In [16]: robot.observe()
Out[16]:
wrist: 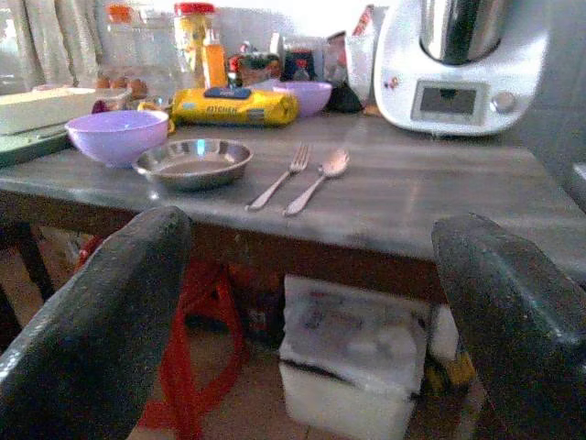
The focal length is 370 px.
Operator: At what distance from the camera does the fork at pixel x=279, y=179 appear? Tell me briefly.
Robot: Maybe 45.5 centimetres.
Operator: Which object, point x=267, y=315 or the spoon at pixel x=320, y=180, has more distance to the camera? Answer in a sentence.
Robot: Point x=267, y=315 sits farther back.
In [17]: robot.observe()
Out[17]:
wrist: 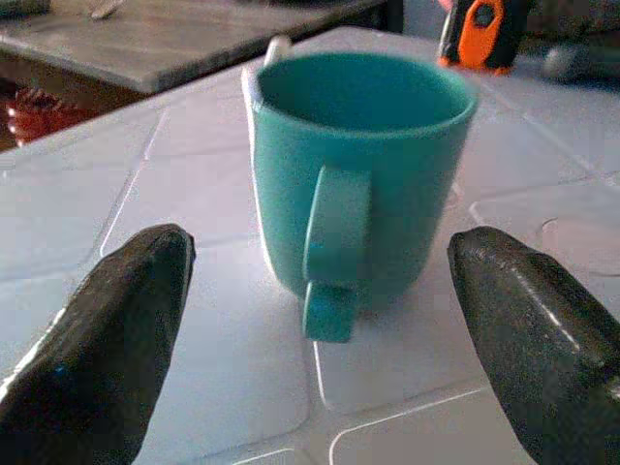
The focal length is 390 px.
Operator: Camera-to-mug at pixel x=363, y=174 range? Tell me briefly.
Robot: About 10.8 centimetres.
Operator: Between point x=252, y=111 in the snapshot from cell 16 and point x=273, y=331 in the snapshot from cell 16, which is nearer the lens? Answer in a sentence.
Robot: It's point x=252, y=111 in the snapshot from cell 16.
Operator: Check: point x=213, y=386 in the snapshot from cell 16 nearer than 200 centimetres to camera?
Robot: yes
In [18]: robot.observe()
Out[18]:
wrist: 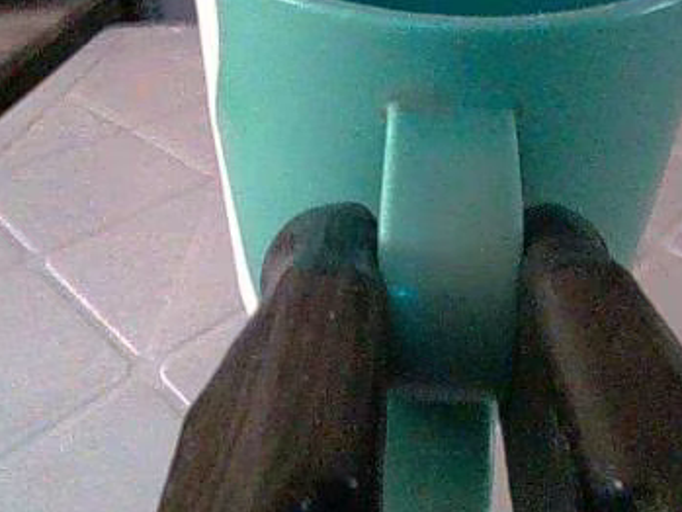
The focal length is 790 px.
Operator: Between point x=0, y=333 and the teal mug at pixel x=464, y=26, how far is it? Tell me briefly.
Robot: About 26.1 centimetres, straight-line.
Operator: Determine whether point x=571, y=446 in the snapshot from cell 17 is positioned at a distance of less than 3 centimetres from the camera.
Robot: no
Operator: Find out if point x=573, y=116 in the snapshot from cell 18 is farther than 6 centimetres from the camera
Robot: yes
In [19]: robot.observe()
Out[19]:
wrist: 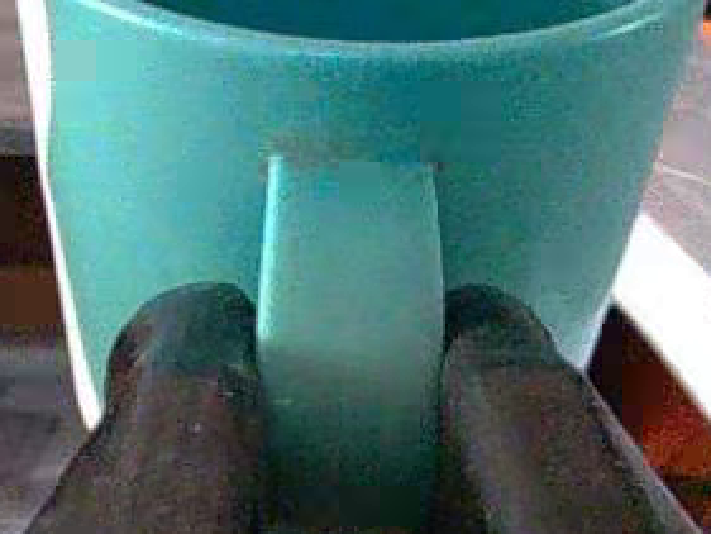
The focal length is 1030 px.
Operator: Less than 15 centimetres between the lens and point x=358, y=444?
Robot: yes
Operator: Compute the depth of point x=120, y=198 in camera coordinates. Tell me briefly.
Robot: Roughly 10.8 centimetres.
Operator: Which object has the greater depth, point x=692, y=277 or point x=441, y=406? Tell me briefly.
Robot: point x=692, y=277
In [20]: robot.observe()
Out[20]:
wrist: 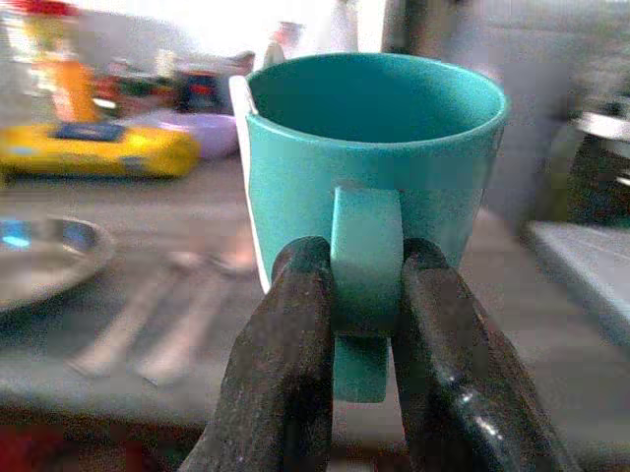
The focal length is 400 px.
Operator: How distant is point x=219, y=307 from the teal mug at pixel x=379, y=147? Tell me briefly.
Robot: Estimated: 22.1 centimetres.
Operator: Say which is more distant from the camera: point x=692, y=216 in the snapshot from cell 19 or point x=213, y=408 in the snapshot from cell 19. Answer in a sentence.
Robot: Point x=692, y=216 in the snapshot from cell 19 sits farther back.
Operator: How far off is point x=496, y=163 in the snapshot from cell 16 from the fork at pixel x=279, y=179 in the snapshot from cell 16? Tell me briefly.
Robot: About 30.9 centimetres.
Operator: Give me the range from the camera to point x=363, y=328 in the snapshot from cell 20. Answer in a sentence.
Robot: I'd estimate 8.0 centimetres.
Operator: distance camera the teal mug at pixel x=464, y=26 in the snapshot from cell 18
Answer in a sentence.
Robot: That's 8.7 centimetres.
